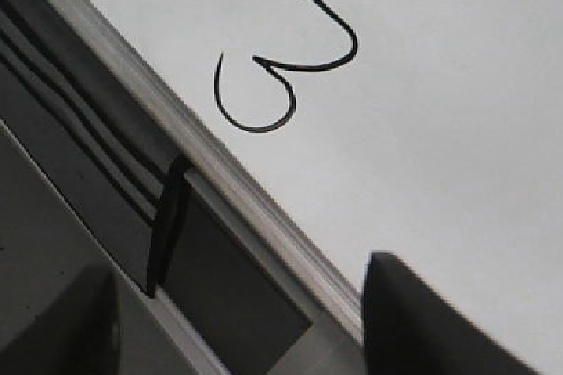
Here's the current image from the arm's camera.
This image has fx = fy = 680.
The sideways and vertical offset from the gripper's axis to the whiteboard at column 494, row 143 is 10.4 cm right and 3.6 cm down.
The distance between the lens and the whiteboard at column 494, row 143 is 28.1 cm.
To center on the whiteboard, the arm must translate right.
